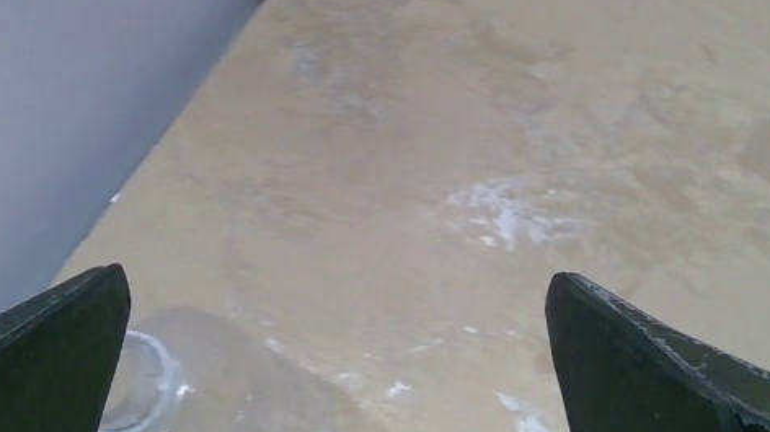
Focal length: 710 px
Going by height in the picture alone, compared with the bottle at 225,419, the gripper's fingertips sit higher.
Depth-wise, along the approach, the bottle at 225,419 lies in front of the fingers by 1.6 centimeters.
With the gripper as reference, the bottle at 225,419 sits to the left.
